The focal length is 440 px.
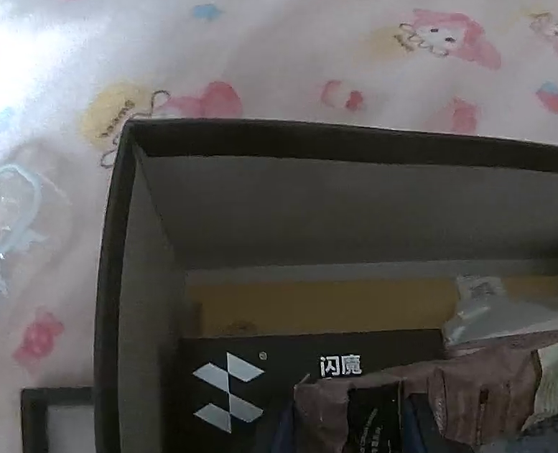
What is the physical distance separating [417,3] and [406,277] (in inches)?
9.88

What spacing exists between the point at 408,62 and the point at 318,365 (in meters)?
0.217

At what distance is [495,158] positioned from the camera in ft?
0.435

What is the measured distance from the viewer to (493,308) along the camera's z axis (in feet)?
0.581

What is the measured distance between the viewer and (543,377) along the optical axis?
0.377 feet

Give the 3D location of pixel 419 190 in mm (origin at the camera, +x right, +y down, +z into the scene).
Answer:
(48, -13, 148)

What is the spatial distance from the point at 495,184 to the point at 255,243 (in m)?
0.094

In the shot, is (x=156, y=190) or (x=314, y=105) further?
(x=314, y=105)

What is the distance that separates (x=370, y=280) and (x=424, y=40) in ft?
0.662

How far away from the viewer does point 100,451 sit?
8.6 centimetres

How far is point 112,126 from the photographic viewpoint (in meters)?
0.232

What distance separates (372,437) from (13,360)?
17.4 centimetres

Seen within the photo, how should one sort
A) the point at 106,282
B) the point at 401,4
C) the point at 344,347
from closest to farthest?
1. the point at 106,282
2. the point at 344,347
3. the point at 401,4

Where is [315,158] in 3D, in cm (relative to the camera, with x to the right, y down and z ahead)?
(1.1, -2.1, 13.2)

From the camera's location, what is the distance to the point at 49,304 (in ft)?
0.633

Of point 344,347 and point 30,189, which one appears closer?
point 344,347

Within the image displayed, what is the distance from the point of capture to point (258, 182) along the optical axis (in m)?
0.142

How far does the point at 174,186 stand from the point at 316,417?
8.3cm

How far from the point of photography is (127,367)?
0.107 meters

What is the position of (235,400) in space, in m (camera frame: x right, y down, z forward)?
(-0.017, 0.061, 0.147)

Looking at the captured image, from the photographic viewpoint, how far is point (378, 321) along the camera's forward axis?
179 mm

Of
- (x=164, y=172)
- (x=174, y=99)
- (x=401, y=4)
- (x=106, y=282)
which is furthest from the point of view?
(x=401, y=4)

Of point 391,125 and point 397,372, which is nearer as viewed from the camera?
point 397,372
